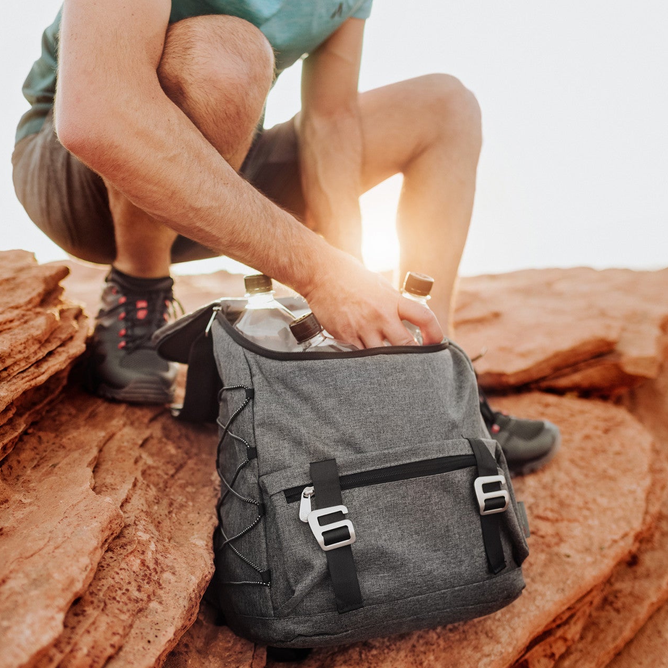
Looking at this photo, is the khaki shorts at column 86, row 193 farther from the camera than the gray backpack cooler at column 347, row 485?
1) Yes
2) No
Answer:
1) Yes
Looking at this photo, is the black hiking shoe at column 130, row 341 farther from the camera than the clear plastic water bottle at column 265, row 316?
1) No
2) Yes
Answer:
2) Yes
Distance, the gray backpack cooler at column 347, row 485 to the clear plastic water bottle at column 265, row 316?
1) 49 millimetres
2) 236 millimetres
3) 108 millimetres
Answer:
2) 236 millimetres
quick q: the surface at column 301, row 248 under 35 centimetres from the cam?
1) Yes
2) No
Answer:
2) No
